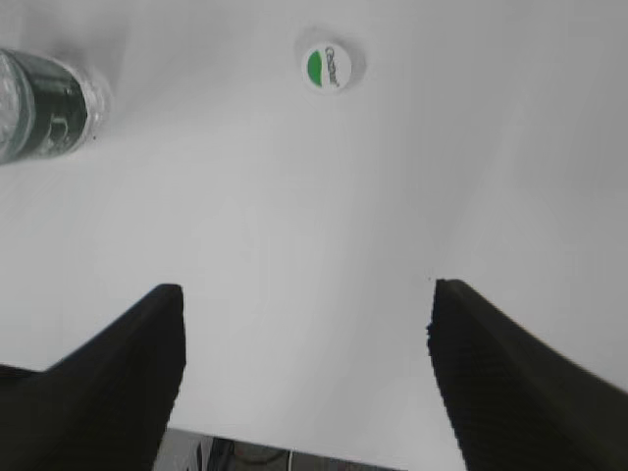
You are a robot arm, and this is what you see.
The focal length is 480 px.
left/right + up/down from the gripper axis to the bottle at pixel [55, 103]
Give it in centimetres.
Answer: 12.2 centimetres to the left, 2.6 centimetres up.
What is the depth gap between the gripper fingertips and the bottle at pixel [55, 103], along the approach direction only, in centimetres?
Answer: 14.2 centimetres.
